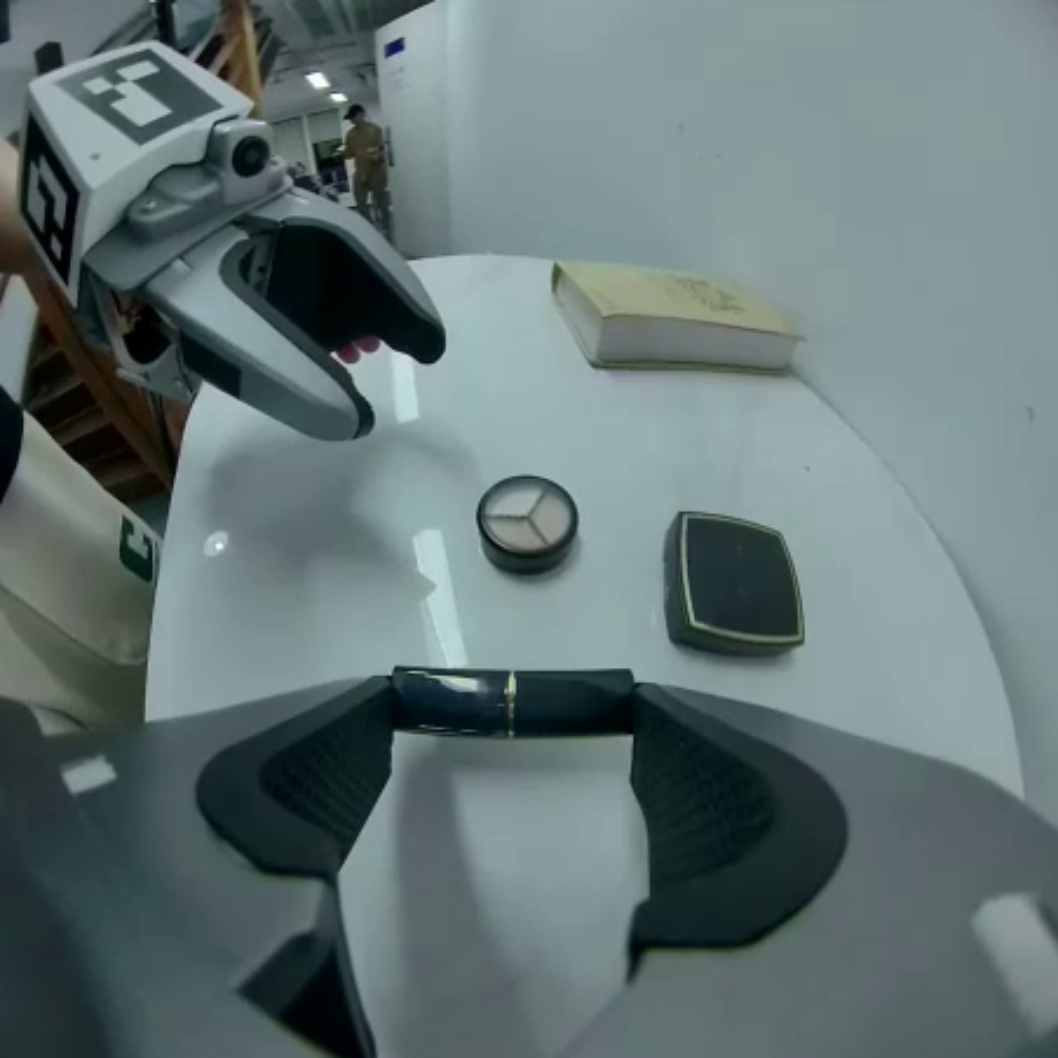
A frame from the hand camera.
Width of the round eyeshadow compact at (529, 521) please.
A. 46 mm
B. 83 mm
A
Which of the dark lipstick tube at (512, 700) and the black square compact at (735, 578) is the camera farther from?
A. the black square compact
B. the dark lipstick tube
A
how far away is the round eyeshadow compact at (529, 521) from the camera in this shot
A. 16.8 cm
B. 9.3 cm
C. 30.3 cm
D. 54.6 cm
A
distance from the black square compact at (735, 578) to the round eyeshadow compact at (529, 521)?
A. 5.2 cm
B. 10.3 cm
B
